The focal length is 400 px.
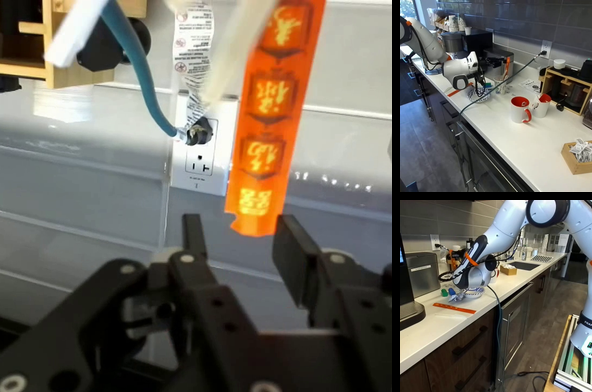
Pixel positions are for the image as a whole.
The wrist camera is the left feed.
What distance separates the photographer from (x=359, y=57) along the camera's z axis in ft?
1.344

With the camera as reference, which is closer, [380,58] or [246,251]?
[380,58]

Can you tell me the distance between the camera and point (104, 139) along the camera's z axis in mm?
508

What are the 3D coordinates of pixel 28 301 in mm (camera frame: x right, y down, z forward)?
(-275, 174, 638)

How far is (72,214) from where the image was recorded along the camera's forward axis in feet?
1.832

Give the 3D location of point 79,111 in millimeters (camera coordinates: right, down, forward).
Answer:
(-124, -89, 415)

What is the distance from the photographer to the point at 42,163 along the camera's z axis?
1.785 feet

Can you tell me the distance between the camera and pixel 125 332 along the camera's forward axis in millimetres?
117

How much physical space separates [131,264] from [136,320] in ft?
0.053

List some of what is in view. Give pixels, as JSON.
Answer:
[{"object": "knife", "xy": [266, 109]}, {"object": "pale blurred strip", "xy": [234, 54]}]

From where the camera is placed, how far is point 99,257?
1.873 ft

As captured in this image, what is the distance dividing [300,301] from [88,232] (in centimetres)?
45.7

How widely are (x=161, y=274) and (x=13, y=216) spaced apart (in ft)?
1.761

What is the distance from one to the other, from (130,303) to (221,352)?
42mm

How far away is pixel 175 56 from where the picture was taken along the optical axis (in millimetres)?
386

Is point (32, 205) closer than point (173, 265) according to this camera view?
No

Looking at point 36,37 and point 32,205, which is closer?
point 36,37

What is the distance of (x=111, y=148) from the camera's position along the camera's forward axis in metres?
0.509
